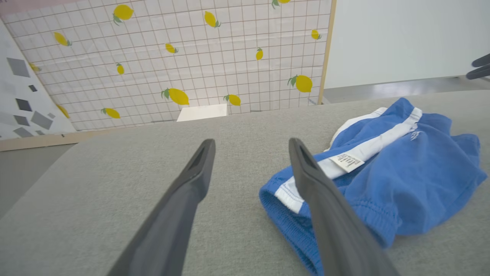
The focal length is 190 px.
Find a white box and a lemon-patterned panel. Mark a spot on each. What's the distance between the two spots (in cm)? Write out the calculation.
White box: pixel (202, 112), depth ≈ 86.6 cm
Lemon-patterned panel: pixel (183, 57), depth ≈ 78.1 cm
Difference across the image ≈ 22.8 cm
Depth difference = 86.6 - 78.1 = 8.5 cm
Straight-line distance = sqrt(difference across the image^2 + depth difference^2) = sqrt(22.8^2 + 8.5^2) = 24.3 cm
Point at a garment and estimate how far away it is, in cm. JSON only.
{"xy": [402, 180], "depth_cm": 17.3}
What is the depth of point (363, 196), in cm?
15.2
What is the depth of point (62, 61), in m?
0.753
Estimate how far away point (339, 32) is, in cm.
92.1
